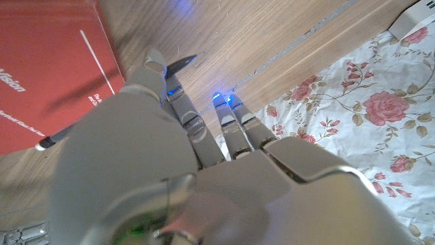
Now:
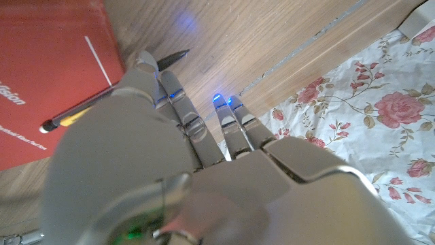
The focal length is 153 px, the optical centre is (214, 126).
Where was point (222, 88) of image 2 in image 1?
[215, 83]
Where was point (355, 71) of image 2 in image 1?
[346, 70]
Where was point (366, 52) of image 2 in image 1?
[358, 52]
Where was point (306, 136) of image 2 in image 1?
[298, 132]
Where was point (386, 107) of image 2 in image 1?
[373, 106]
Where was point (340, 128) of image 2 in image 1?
[330, 125]
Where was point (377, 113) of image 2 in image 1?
[365, 112]
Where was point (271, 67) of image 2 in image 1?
[263, 63]
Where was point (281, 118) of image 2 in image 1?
[275, 114]
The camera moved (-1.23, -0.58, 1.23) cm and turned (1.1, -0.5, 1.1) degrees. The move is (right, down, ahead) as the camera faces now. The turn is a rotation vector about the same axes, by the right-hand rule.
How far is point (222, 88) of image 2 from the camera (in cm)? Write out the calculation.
Match in image 1: (215, 83)
Lens distortion: small
Without the rotation = (215, 83) rotated by (-1.1, 0.5, -1.1) degrees = (216, 86)
Parallax in x = 216 - 222 = -6 px, too small to triangulate
Depth ≈ 29.2 cm
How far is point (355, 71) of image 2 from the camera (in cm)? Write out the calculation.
Match in image 1: (346, 70)
Lens distortion: small, but non-square pixels can throw off triangulation
Depth ≈ 44.4 cm
